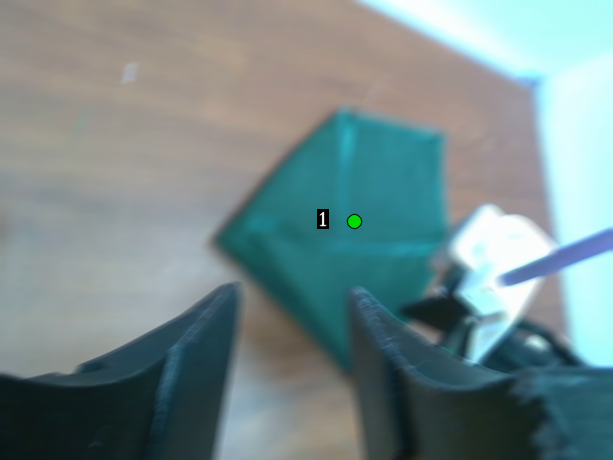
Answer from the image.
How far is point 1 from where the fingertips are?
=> 28.3 centimeters.
